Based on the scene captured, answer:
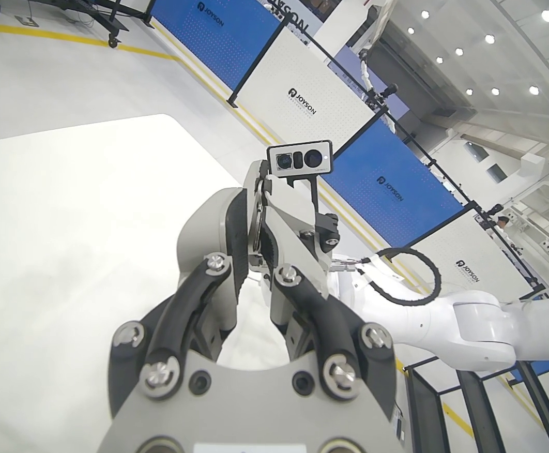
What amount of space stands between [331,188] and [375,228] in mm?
813

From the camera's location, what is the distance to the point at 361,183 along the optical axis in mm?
3208

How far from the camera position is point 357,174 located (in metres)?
3.160

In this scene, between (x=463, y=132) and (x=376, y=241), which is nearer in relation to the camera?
(x=376, y=241)

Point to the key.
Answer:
(254, 253)

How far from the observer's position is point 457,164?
561.3 centimetres

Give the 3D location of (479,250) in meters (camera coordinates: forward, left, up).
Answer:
(3.224, -2.596, -0.300)

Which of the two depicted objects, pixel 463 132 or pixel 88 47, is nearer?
pixel 88 47

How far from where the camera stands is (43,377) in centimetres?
20.2

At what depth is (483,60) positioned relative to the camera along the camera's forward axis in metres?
4.760

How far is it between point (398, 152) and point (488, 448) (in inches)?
104.12

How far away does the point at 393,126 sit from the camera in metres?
2.824

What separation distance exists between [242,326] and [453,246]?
3.718 meters

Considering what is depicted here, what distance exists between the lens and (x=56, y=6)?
1.648 m

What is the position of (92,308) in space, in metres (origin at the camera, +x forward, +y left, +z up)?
(0.263, 0.205, -0.094)

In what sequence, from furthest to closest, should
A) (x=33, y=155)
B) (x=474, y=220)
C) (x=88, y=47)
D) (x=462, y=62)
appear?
1. (x=462, y=62)
2. (x=474, y=220)
3. (x=88, y=47)
4. (x=33, y=155)

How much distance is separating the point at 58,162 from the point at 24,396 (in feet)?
0.970

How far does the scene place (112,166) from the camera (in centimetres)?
39.0
